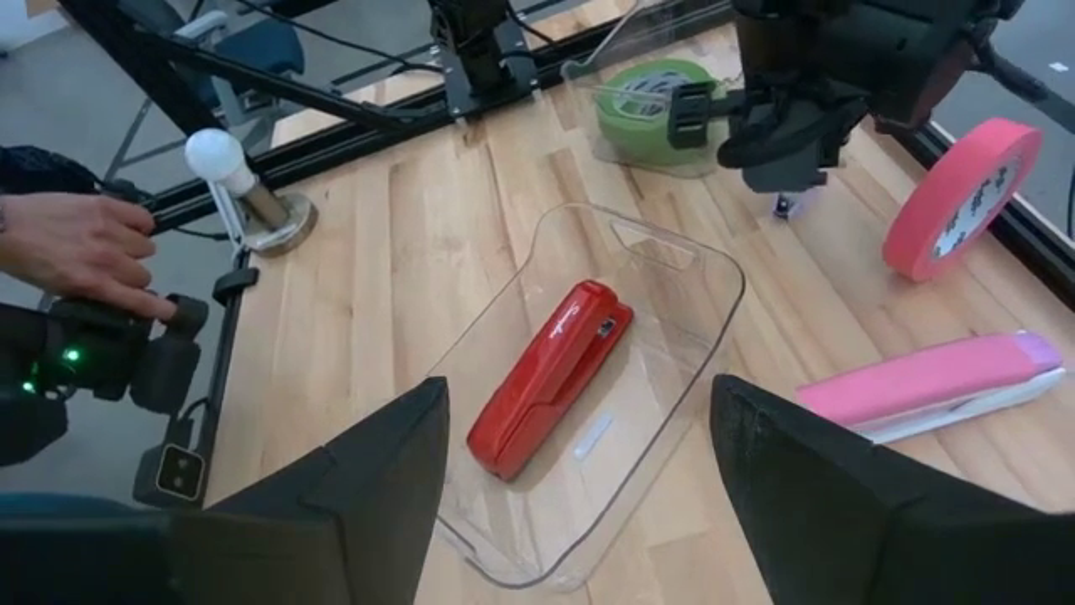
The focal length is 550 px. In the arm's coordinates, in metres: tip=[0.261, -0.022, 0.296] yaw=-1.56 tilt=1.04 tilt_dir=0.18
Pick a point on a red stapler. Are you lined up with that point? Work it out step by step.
Red stapler: at (550, 378)
Going straight down, the gripper lands: below the image
Gap right in the image ≈ -0.071 m
Gap up in the image ≈ 0.159 m
Image right, in the arm's axes = (cos(yaw), sin(yaw)) = (cos(-1.56), sin(-1.56)) = (0.011, -1.000)
Image up, in the arm's axes = (-sin(yaw), cos(yaw)) = (1.000, 0.011)
Move = gap right × image right + gap up × image up = -0.071 × (0.011, -1.000) + 0.159 × (1.000, 0.011) = (0.158, 0.073) m
Target = tip + move = (0.261, -0.022) + (0.158, 0.073) = (0.419, 0.051) m
Distance to move = √(0.158² + 0.073²) = 0.174 m
Lined up (within 0.02 m)? 0.174 ≥ 0.02, so no
